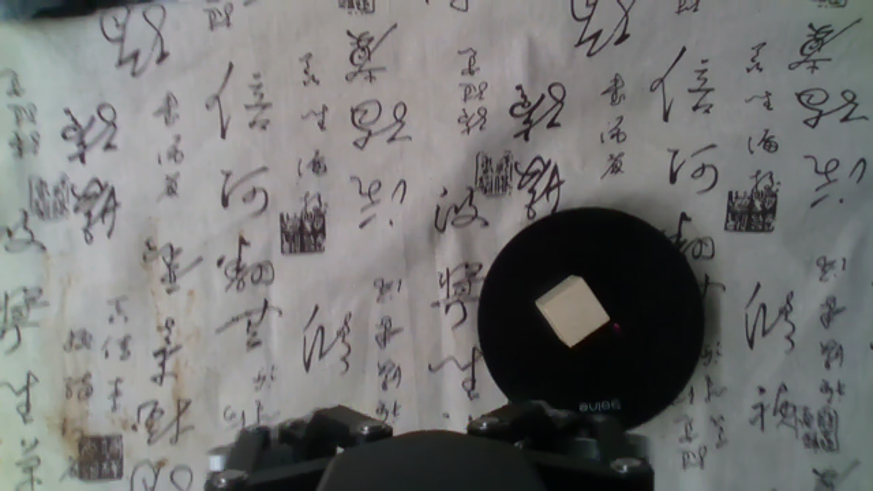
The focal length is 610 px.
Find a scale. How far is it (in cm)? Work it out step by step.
Pixel: (641, 368)
Edge pixels: (483, 286), (702, 338)
Apparent size = √((702 − 483)² + (338 − 286)²) = 225 px
Physical size ≈ 14.8 cm
Distance from the camera = focal length × physical size / apparent size = 610 × 14.8 / 225 = 40.1 cm
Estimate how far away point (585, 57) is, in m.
0.416
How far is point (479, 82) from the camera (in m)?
0.416
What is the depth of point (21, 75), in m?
0.418
